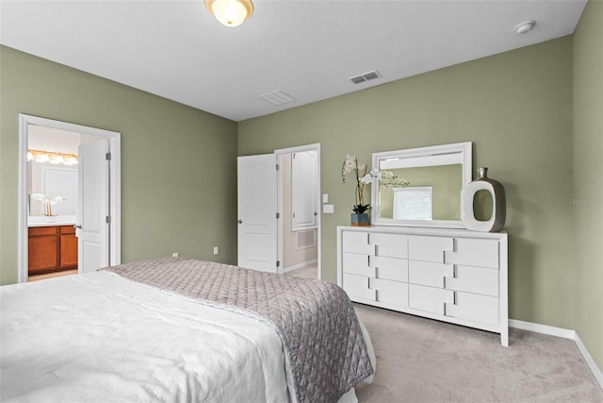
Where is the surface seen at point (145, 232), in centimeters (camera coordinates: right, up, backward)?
(-200, -40, -373)

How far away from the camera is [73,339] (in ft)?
3.48

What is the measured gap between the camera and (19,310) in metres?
1.34

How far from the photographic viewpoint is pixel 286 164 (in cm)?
509

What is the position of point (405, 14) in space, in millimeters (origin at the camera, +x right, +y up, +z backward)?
(812, 1455, -2270)

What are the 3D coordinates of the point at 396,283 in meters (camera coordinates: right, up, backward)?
(0.97, -0.84, -2.99)

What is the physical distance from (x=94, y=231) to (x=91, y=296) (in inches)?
96.4

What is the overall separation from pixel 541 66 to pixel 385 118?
1.48m

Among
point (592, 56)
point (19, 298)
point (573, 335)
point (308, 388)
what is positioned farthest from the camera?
point (573, 335)

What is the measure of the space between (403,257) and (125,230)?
324 centimetres

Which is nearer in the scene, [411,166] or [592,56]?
[592,56]

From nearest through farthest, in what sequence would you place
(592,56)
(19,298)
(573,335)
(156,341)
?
1. (156,341)
2. (19,298)
3. (592,56)
4. (573,335)

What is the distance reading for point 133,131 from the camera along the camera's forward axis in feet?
11.9

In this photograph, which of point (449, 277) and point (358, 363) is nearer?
point (358, 363)

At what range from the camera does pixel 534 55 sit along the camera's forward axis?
2688mm

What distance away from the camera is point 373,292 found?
3125mm

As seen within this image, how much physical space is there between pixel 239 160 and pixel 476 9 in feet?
11.9

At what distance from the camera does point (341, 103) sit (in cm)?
391

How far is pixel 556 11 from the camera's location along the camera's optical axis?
224 cm

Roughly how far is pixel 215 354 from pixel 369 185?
2.99 metres

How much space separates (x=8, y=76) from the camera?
8.80ft

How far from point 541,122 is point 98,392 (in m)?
3.53
